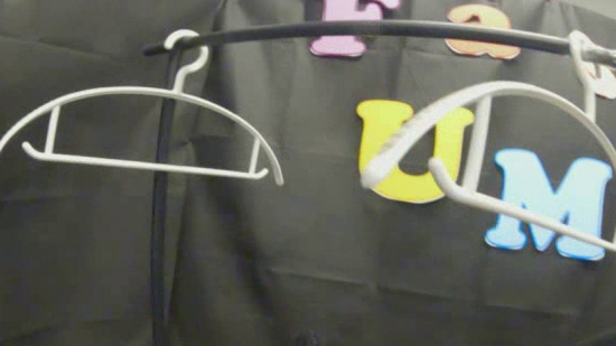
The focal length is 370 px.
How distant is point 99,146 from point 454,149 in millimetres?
958

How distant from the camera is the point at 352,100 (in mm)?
1078

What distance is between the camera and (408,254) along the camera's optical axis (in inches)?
35.38

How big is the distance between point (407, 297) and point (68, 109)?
1.035m

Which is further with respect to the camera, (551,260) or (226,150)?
(226,150)

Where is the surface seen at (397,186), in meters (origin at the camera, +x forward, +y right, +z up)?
(0.956, 0.244, -0.038)

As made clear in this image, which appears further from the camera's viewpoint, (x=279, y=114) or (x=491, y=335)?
(x=279, y=114)

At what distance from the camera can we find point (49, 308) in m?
0.676

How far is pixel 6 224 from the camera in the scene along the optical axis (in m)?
0.587

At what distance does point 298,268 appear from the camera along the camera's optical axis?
972mm

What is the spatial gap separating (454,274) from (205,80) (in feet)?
3.509

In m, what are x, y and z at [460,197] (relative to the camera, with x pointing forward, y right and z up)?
(0.160, 0.073, -0.012)

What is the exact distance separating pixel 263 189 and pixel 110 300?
58.8cm

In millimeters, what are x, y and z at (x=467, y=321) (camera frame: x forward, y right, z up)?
(800, 434, -427)

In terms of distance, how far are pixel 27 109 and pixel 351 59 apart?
940 mm

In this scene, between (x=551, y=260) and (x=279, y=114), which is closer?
(x=551, y=260)

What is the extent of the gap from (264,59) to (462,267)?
37.55 inches

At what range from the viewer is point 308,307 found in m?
0.942

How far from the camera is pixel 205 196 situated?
107.2 centimetres

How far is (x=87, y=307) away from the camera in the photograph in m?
0.778

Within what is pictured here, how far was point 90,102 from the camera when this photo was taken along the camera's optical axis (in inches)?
31.15
